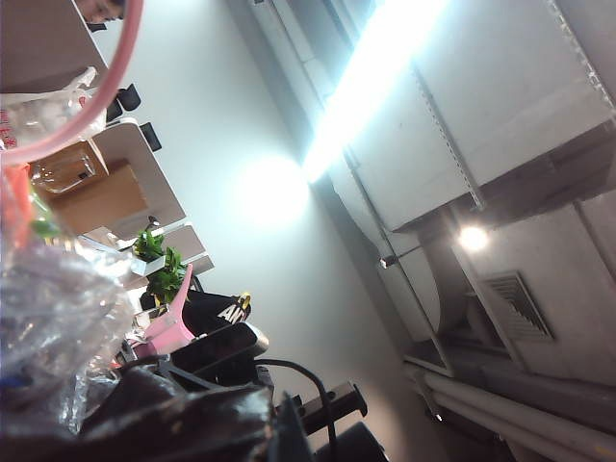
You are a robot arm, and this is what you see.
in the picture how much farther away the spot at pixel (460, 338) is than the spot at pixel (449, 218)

0.97 m.

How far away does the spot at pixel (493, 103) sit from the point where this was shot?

2.37 m.

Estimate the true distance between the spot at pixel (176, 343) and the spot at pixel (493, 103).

2.01 m.

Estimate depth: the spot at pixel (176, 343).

1.37 m.

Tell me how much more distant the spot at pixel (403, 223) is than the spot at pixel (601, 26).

2.35 m.

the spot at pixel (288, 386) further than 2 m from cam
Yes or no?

Yes.

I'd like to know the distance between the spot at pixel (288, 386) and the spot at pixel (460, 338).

1.99 m.

